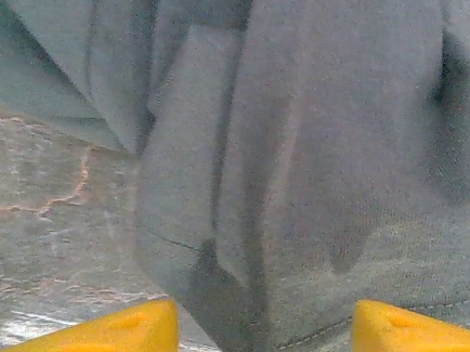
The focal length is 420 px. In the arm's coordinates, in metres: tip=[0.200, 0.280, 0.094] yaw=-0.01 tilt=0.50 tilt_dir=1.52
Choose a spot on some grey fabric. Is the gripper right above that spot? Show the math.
Grey fabric: pixel (279, 56)
Going straight down, the gripper lands at: (261, 255)
Error right in the picture ≈ 0.003 m
Error up in the picture ≈ 0.060 m
Picture right, in the arm's axes = (cos(yaw), sin(yaw)) = (cos(-0.01), sin(-0.01)) = (1.000, -0.010)
Picture up, in the arm's axes = (-sin(yaw), cos(yaw)) = (0.010, 1.000)
Move = error right · picture right + error up · picture up = 0.003 · (1.000, -0.010) + 0.060 · (0.010, 1.000) = (0.004, 0.060) m
Goal = tip + move = (0.200, 0.280) + (0.004, 0.060) = (0.204, 0.340) m
Length of the move = √(0.004² + 0.060²) = 0.060 m
Lined up (within 0.02 m)? 0.060 ≥ 0.02, so no
